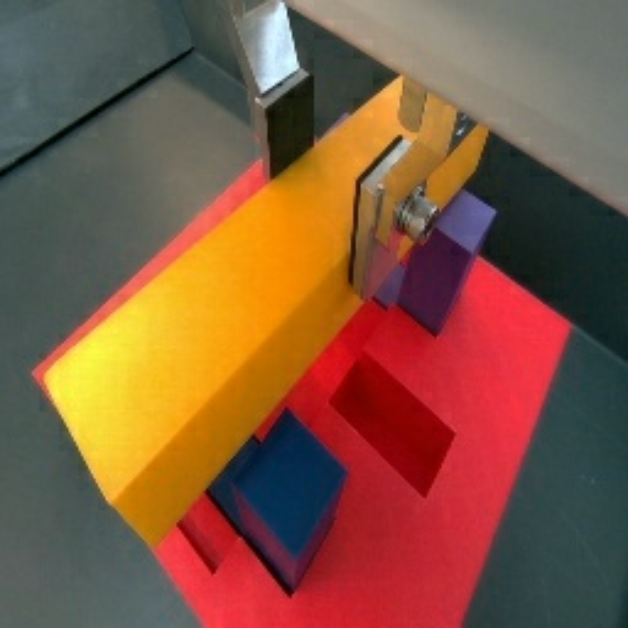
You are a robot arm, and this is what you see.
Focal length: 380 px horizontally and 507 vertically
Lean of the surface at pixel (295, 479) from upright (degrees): 88 deg
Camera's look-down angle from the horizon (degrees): 55 deg
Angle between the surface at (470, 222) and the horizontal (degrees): 3 deg
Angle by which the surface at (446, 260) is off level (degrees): 89 deg
